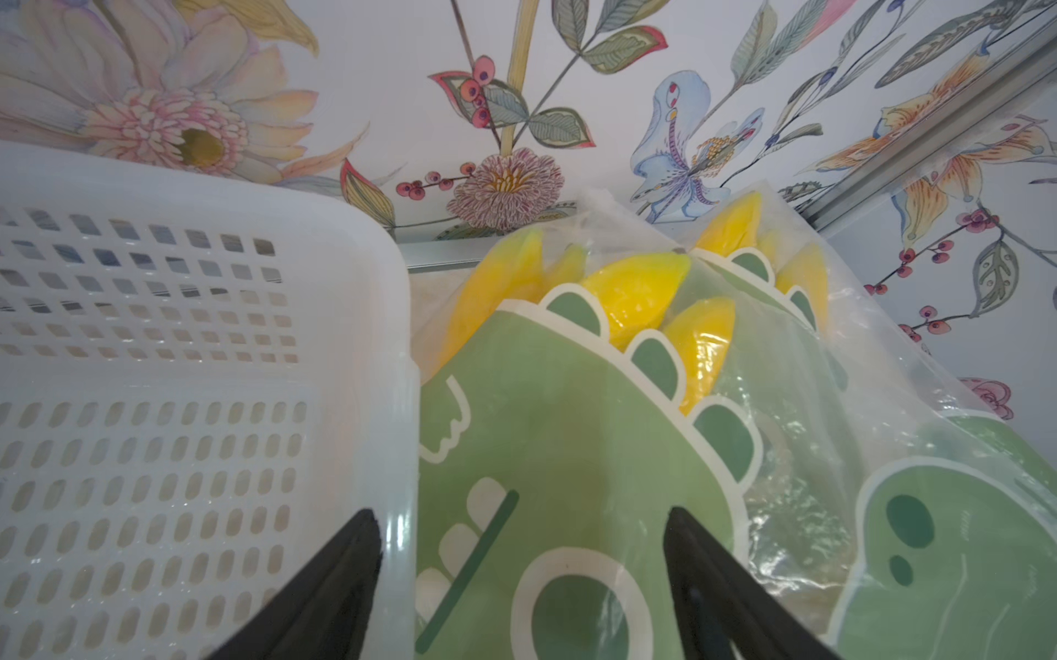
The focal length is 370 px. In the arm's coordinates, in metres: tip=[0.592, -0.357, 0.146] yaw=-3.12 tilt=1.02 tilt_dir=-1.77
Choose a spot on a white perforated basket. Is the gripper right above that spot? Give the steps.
White perforated basket: pixel (211, 374)
Spot straight below the gripper: (500, 533)
Gap right in the image ≈ -0.128 m
Gap up in the image ≈ 0.069 m
Image right, in the arm's axes = (cos(yaw), sin(yaw)) = (cos(-3.12), sin(-3.12)) = (-1.000, -0.022)
Image up, in the arm's axes = (-sin(yaw), cos(yaw)) = (0.022, -1.000)
Move = gap right * image right + gap up * image up = -0.128 * (-1.000, -0.022) + 0.069 * (0.022, -1.000) = (0.130, -0.066) m
Goal = tip + move = (0.592, -0.357) + (0.130, -0.066) = (0.722, -0.423) m
Length of the move = sqrt(0.130^2 + (-0.066)^2) = 0.146 m
Lined up (within 0.02 m)? 0.146 >= 0.02, so no
